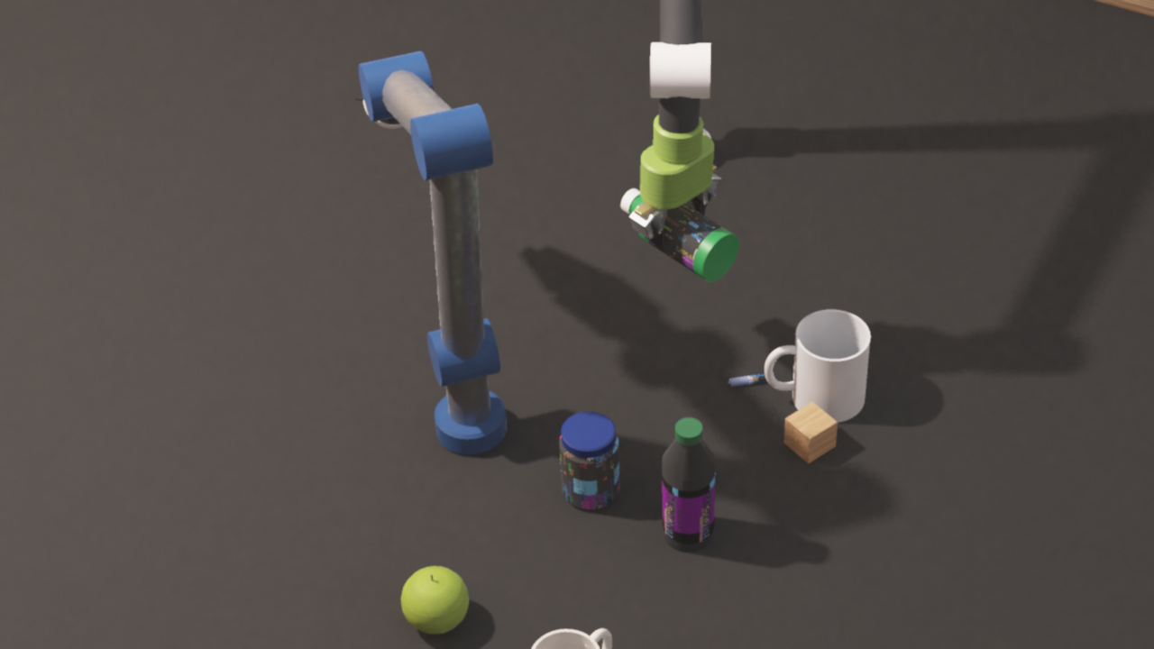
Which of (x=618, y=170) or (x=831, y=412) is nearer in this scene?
(x=831, y=412)

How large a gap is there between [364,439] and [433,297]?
0.260 m

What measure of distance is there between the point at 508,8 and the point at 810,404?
3.200 feet

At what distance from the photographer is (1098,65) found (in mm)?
2953

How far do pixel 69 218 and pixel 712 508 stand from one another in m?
1.043

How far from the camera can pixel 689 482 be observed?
2238 mm

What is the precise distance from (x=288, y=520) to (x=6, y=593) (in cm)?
32.8

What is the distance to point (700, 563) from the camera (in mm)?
2309

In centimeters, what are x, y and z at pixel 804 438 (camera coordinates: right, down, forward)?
(26.8, 13.4, 239.2)

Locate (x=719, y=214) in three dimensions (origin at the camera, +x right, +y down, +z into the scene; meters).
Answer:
(0.193, -0.148, 2.744)

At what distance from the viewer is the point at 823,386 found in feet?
7.933

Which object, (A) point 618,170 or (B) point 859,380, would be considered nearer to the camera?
(B) point 859,380

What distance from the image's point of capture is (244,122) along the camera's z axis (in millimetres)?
2928

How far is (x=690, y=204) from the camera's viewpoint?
2408 mm

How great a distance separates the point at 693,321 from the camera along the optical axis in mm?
2596

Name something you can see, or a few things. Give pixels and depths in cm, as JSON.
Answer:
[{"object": "mug", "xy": [827, 363], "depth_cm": 239.1}, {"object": "battery", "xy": [746, 380], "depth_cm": 250.4}]

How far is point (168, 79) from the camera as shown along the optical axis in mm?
3009

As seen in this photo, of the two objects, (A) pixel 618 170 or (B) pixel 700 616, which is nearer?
(B) pixel 700 616
